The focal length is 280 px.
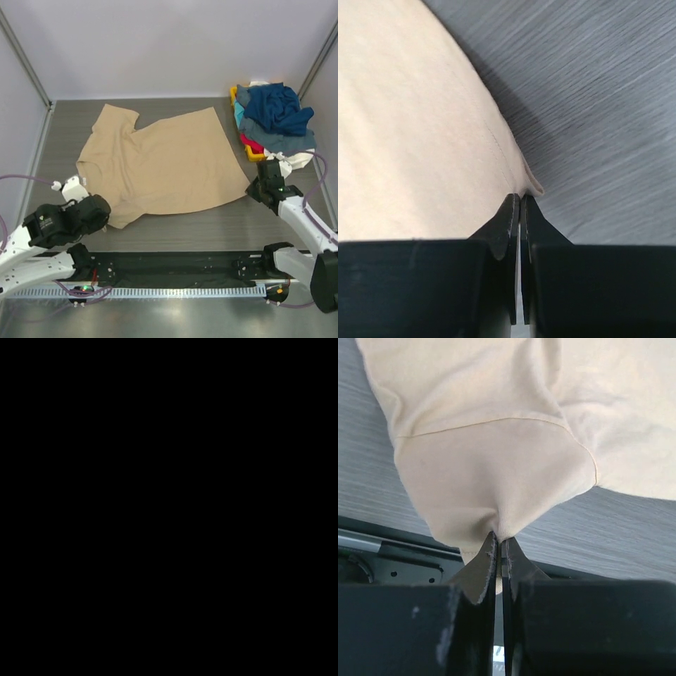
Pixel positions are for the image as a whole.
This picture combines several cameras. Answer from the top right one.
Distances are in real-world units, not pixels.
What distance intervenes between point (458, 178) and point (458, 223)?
3.8cm

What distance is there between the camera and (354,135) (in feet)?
0.763

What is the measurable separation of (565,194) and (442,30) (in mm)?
139

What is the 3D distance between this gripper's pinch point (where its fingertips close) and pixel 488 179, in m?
0.058

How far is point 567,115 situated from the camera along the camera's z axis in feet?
0.572

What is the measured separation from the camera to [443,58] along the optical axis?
0.190 meters

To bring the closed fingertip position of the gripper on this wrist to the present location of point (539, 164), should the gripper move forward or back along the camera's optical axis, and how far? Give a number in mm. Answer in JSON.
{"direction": "forward", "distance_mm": 40}

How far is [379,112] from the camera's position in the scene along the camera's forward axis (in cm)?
21.8

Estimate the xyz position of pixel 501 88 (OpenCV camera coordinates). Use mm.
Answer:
(-3, -54, 186)

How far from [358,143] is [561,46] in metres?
0.177

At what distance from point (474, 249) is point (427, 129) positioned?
0.182m

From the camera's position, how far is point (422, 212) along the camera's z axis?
0.758 ft

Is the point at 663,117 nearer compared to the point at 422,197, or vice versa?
the point at 663,117

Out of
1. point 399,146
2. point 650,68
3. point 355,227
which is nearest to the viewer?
point 650,68

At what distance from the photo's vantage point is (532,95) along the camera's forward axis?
17.9 centimetres

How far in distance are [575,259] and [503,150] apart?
0.162 m

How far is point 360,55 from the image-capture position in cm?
21.0

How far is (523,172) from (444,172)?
0.210 feet

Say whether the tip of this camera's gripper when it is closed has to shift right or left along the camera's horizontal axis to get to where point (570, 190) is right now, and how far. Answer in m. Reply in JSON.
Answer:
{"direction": "right", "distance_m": 0.036}

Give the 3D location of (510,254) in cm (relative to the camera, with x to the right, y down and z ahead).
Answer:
(0.1, 2.3, 7.3)

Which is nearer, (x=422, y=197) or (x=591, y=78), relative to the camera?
(x=591, y=78)

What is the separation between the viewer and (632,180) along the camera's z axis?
0.556 feet

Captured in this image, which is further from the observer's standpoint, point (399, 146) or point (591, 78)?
point (399, 146)

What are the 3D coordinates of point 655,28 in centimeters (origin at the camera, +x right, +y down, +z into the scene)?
(8.1, -7.7, 14.4)

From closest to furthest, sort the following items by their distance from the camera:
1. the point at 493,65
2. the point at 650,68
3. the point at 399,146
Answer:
the point at 650,68 → the point at 493,65 → the point at 399,146

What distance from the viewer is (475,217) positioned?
8.48 inches

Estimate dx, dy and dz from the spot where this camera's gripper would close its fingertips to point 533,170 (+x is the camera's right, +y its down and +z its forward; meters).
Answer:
(0.011, -0.017, 0.043)
